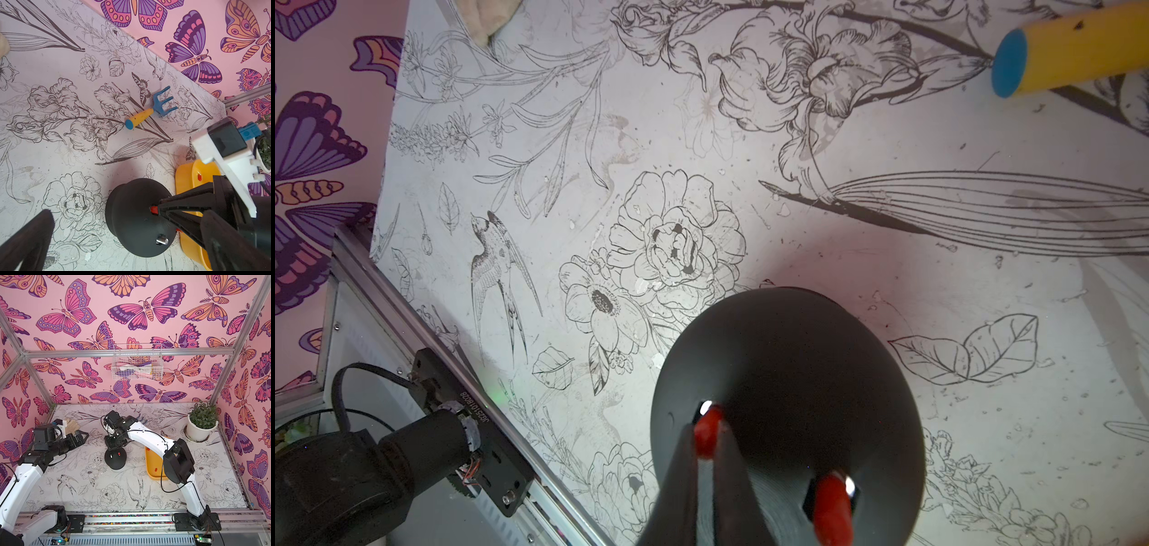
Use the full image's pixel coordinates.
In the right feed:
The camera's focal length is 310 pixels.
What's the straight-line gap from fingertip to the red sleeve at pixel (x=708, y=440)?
5 mm.
